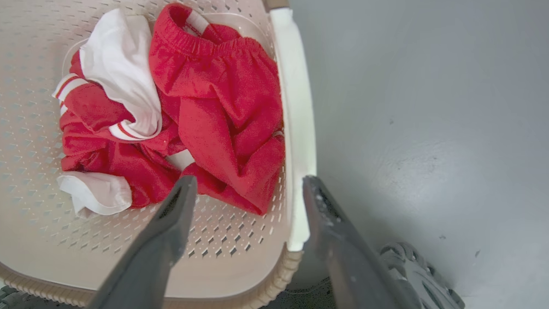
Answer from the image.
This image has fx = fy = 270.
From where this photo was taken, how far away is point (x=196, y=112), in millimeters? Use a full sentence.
The camera sees point (x=196, y=112) at a depth of 239 millimeters.

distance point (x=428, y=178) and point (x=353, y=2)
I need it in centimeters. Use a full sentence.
In the real scene, point (x=428, y=178) and point (x=353, y=2) are separated by 20.0 centimeters, point to point.

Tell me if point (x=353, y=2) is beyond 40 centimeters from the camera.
no

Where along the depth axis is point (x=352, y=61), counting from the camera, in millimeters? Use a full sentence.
Relative to the camera, point (x=352, y=61) sits at a depth of 289 millimeters.

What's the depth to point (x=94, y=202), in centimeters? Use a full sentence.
Point (x=94, y=202) is at a depth of 26.1 centimeters.

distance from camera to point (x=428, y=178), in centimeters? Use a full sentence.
The range from the camera to point (x=428, y=178) is 31.6 centimeters.

